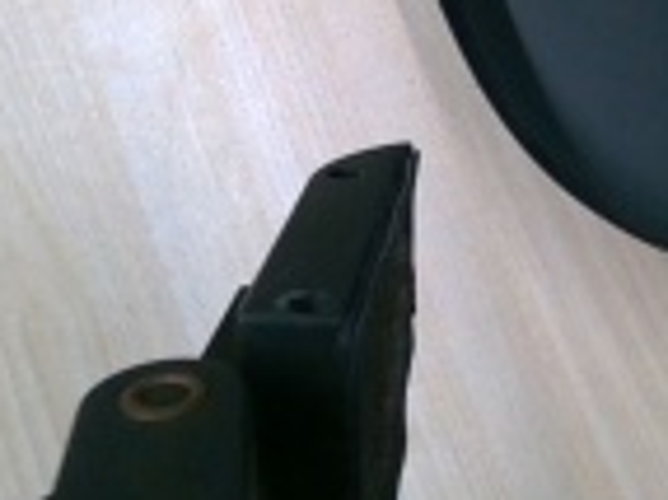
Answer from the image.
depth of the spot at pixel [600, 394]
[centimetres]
Approx. 22.7 centimetres
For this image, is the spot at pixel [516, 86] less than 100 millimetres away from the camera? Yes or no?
No
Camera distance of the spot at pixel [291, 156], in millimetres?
Approx. 246 millimetres
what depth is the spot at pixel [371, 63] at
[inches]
Approx. 9.5 inches
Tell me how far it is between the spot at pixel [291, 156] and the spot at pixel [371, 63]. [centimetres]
Approx. 2.9 centimetres
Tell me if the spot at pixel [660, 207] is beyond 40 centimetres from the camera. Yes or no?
No
